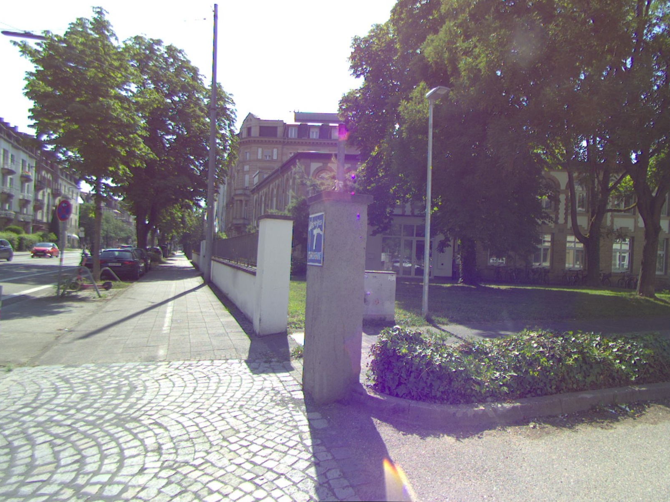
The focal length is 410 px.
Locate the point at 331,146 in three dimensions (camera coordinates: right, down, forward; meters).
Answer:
(-0.03, -1.02, 4.18)

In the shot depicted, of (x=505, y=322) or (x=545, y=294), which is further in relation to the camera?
(x=545, y=294)

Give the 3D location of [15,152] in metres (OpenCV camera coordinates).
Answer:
(-51.52, -15.24, 70.65)

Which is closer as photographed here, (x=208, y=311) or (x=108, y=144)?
(x=208, y=311)

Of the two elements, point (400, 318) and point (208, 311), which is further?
point (208, 311)

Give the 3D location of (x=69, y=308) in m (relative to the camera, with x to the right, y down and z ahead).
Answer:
(-6.09, 1.29, 9.94)

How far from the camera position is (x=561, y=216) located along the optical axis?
85.5 ft

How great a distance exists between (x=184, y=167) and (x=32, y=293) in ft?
71.3

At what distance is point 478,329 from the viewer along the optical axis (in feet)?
24.7

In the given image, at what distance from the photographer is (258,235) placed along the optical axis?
691 centimetres

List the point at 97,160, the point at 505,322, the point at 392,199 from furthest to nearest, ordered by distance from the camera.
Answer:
1. the point at 392,199
2. the point at 97,160
3. the point at 505,322

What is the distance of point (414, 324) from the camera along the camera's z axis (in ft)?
25.8

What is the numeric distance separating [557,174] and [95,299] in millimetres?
26251

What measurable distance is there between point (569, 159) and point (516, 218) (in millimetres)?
8599

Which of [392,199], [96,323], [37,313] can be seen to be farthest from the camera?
[392,199]

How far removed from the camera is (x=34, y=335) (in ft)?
22.8

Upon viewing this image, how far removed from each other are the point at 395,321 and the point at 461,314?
1721 millimetres

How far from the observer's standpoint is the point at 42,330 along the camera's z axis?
731 centimetres

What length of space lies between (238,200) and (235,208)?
3.78 feet

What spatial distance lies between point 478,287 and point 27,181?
86.5 m

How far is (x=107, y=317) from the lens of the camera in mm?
8325

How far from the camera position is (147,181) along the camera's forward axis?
94.7ft

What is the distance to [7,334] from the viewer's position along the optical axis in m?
6.95
